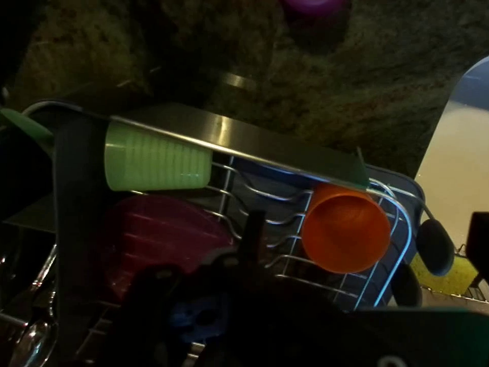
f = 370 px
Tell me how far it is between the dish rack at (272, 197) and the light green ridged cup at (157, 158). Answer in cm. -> 14.5
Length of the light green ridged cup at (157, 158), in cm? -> 8.9
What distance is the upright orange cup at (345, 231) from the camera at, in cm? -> 36.2
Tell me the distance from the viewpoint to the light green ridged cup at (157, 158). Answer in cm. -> 32.5
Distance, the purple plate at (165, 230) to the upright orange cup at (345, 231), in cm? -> 21.1
